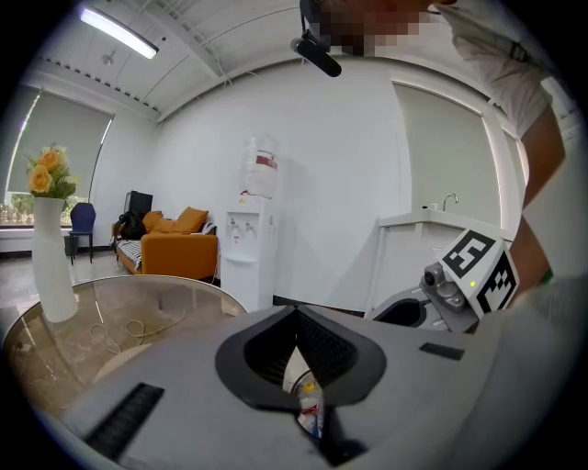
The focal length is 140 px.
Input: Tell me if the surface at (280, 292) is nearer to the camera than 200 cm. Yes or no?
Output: Yes.
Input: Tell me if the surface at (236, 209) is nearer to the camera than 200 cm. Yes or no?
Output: Yes.
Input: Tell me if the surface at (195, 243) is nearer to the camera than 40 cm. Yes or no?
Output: No.
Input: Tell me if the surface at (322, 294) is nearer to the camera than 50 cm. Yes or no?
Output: No.
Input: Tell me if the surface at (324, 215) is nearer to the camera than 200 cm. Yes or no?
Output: Yes.
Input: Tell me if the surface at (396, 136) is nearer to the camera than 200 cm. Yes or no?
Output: Yes.
